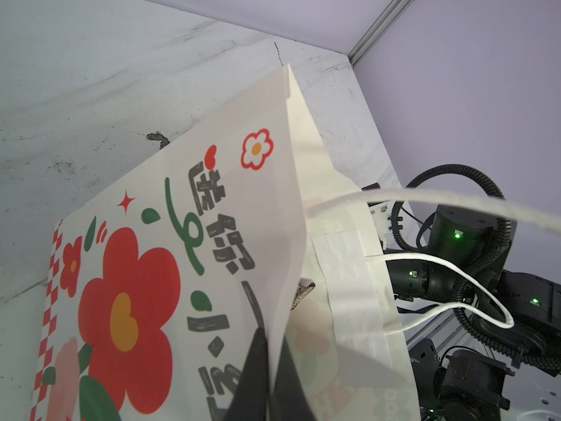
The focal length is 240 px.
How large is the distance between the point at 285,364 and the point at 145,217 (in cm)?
12.6

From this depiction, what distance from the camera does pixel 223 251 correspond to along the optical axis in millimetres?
114

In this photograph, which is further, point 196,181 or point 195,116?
point 195,116

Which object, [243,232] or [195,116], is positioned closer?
[243,232]

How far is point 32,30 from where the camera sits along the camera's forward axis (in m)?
0.311

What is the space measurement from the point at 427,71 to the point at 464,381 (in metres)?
0.635

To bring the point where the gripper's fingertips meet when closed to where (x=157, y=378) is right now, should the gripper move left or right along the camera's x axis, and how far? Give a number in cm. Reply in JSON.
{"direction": "left", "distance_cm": 6.0}

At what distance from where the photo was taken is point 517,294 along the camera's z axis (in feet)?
0.853

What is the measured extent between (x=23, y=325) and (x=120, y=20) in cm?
43.5

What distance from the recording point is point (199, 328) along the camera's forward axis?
11.3 cm

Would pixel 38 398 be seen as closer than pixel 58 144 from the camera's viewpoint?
Yes

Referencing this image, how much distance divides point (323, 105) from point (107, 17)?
0.452m

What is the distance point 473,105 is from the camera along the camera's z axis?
0.568 m

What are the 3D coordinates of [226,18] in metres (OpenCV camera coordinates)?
(-0.122, -0.404, 0.521)

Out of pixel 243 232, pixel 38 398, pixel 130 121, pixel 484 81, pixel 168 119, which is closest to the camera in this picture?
pixel 243 232

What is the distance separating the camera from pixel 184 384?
0.113 m

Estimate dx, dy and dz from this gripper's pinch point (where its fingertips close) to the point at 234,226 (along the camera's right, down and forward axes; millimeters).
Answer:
(-17, -42, 17)

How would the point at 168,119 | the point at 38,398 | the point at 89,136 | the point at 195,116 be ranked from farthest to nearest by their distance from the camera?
the point at 195,116 → the point at 168,119 → the point at 89,136 → the point at 38,398

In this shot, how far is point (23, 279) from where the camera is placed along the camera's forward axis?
0.238 m

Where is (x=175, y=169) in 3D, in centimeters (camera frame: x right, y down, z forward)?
(-6.4, -2.3, 14.0)

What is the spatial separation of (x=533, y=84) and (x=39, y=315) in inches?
34.06

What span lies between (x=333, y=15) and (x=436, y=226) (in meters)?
0.588

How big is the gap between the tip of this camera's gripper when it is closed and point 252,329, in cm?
0.8

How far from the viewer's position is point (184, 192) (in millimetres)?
134

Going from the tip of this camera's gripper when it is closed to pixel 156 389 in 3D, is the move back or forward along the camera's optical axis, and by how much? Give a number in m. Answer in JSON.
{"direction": "forward", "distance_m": 0.028}

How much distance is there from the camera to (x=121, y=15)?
38.7 cm

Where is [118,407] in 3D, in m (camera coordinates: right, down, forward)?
(-0.096, 0.108, 0.137)
